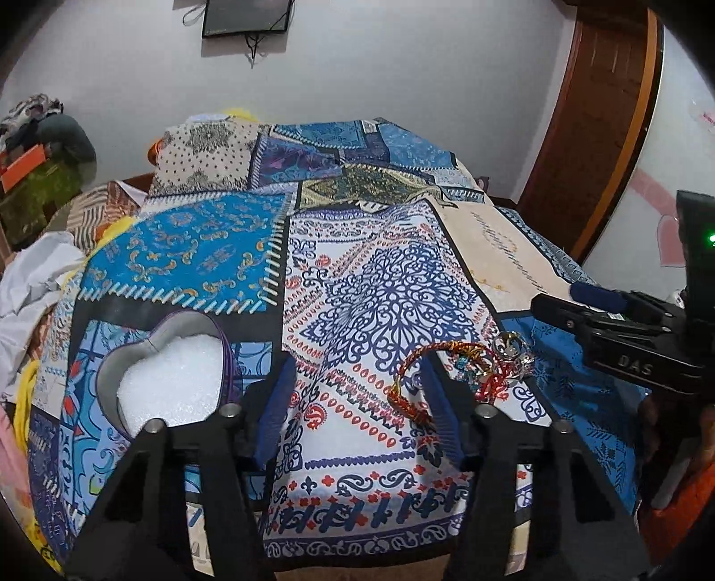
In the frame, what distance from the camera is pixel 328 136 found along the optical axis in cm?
66.9

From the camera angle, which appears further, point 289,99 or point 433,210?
point 289,99

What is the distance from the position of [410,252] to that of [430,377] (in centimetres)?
13.5

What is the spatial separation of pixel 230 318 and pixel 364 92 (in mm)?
1427

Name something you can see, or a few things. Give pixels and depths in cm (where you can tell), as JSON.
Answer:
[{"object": "open purple heart-shaped tin box", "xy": [165, 371], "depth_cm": 13.3}, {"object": "red-and-gold twisted bangle", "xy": [415, 380]}, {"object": "silver ring", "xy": [506, 343]}]

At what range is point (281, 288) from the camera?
0.23 metres

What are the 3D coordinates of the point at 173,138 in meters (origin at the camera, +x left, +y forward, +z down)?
(0.394, 0.422, -0.319)

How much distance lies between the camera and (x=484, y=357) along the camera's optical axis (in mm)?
155

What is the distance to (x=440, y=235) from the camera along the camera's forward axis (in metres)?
0.26

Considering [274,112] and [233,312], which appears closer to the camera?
[233,312]

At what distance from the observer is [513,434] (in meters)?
0.06

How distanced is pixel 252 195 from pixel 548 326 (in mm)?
412

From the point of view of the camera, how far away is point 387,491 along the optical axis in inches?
3.56

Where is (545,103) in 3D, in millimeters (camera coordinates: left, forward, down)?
(-1407, 1337, -1390)

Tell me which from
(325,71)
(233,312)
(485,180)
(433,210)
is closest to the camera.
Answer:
(233,312)

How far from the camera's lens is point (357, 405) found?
13.0 centimetres

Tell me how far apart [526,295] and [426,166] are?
55.3cm

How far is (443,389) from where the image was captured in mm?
91
